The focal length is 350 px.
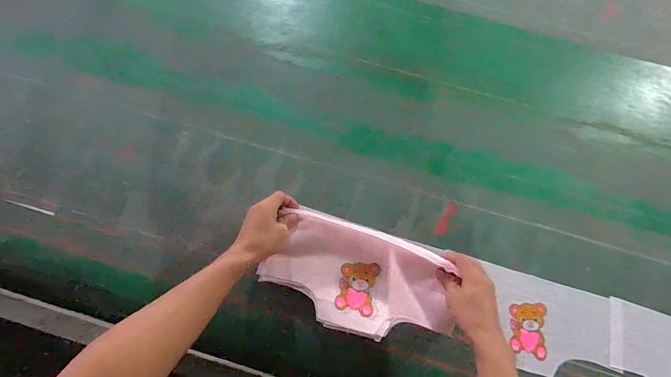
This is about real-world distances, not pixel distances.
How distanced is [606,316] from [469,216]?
27.0 centimetres

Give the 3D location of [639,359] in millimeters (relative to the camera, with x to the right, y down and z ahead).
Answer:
(493, 278, 574)

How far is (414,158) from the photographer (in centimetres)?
72.1

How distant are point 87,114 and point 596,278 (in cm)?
114.4

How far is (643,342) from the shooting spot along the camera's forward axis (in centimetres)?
58.2

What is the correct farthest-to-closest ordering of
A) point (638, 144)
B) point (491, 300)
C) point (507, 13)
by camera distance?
point (507, 13)
point (638, 144)
point (491, 300)

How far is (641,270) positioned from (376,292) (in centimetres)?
47.8

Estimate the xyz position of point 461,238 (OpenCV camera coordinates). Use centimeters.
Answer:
(23.1, 9.3, 64.9)

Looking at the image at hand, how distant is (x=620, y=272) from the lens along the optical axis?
0.632m

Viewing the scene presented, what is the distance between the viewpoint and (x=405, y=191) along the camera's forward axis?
684 millimetres

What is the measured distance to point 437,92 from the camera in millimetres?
805

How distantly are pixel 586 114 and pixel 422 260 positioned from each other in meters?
0.573

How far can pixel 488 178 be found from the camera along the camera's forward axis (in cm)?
69.3

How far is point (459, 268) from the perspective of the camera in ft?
1.761

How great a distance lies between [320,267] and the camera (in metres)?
0.573

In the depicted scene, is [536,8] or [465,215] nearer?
[465,215]

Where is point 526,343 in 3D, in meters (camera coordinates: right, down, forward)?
(0.308, 0.250, 0.573)

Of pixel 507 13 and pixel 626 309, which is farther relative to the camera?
pixel 507 13

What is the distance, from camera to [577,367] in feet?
1.855

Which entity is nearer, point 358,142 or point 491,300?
point 491,300

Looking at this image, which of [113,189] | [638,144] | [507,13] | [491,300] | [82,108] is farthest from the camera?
[507,13]

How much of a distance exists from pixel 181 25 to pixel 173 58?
0.379 feet

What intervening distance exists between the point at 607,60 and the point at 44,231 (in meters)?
1.220
